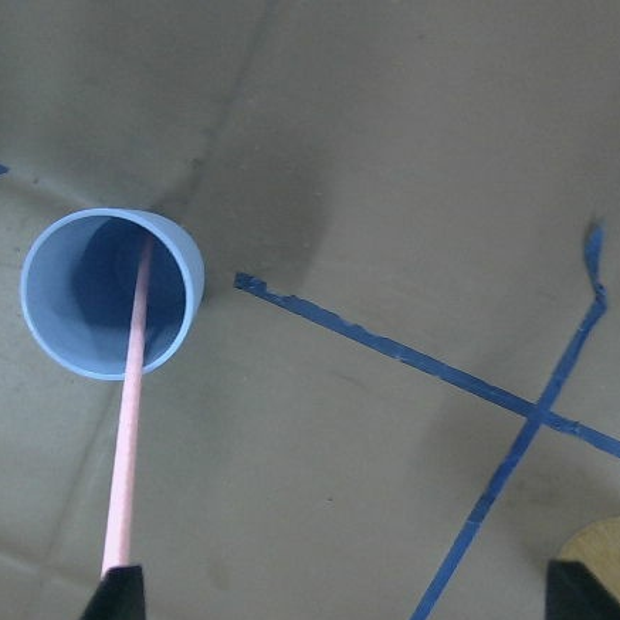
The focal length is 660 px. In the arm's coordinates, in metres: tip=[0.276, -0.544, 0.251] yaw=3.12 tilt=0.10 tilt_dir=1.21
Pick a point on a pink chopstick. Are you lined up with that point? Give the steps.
Pink chopstick: at (126, 436)
Where the gripper would land: (326, 358)
Offset right in the image ≈ -0.084 m
Offset up in the image ≈ 0.000 m
Image right, in the arm's axes = (cos(yaw), sin(yaw)) = (cos(3.12), sin(3.12)) = (-1.000, 0.022)
Image up, in the arm's axes = (-sin(yaw), cos(yaw)) = (-0.022, -1.000)
Move = offset right × image right + offset up × image up = -0.084 × (-1.000, 0.022) + 0.000 × (-0.022, -1.000) = (0.084, -0.002) m
Goal = tip + move = (0.276, -0.544) + (0.084, -0.002) = (0.360, -0.546) m
Distance to move = √(0.084² + (-0.002)²) = 0.084 m
Lined up (within 0.02 m)? 0.084 ≥ 0.02, so no
